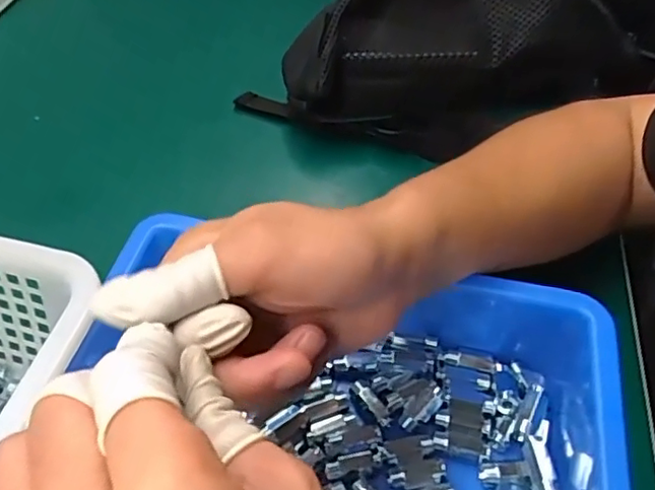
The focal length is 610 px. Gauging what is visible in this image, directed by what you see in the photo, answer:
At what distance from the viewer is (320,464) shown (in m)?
0.303

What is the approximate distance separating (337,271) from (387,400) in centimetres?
13.8

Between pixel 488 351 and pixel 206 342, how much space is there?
0.639ft

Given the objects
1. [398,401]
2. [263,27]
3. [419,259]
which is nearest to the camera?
[419,259]

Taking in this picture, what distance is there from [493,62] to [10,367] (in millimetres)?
384

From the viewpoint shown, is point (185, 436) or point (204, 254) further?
point (204, 254)

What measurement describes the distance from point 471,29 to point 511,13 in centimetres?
2.9

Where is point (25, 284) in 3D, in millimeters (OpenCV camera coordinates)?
(-149, 19, 291)

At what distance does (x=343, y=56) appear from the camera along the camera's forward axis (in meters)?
0.452

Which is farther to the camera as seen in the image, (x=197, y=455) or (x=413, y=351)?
(x=413, y=351)

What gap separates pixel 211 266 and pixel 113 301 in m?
0.034

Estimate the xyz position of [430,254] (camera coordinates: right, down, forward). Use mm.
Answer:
(41, 3, 252)

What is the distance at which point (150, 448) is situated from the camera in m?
0.130

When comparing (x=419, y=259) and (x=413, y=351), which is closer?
(x=419, y=259)

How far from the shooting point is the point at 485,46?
17.85 inches

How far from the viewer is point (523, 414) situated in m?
0.313

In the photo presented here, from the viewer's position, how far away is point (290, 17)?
820 millimetres

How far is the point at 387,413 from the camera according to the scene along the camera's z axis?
31.6 centimetres

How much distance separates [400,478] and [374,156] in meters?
0.243

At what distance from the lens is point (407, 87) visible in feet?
1.521

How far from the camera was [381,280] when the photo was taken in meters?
0.233

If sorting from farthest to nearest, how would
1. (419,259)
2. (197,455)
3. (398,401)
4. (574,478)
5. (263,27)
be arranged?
(263,27)
(398,401)
(574,478)
(419,259)
(197,455)

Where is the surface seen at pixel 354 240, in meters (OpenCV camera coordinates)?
(0.009, -0.002, 0.217)
